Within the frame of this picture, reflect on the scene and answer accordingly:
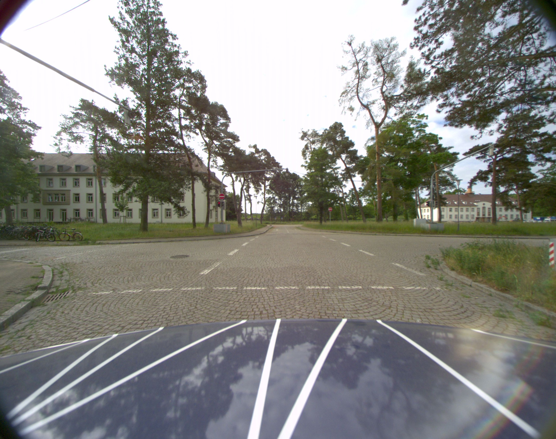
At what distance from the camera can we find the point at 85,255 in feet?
31.2

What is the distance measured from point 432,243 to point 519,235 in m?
11.9

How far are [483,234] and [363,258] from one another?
18.7 metres

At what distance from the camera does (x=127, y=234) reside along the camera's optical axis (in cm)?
1639

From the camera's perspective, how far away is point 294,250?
1050 cm

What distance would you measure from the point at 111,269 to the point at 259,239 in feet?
32.2

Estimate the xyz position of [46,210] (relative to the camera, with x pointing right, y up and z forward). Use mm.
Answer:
(-52774, 2558, 44208)

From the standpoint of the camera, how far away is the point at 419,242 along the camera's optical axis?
14.0m

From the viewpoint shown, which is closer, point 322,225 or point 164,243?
point 164,243

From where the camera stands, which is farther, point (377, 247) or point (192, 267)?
point (377, 247)

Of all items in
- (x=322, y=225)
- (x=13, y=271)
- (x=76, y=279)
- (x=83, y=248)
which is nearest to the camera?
(x=76, y=279)

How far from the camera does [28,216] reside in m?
44.4

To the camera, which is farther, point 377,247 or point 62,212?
point 62,212

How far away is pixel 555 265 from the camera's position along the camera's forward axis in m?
3.90

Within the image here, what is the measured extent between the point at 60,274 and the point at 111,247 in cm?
626

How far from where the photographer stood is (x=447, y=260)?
6728mm

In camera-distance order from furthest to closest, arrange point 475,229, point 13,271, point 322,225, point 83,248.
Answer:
1. point 322,225
2. point 475,229
3. point 83,248
4. point 13,271

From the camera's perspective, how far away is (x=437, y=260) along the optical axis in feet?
26.7

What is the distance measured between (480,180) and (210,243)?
39.8m

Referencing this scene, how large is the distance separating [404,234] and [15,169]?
36870 mm

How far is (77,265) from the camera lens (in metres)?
7.71

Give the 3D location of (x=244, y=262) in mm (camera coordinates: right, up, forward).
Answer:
(-1356, -1593, 7625)

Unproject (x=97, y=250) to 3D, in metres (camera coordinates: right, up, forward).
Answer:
(-10.40, -1.62, 11.19)
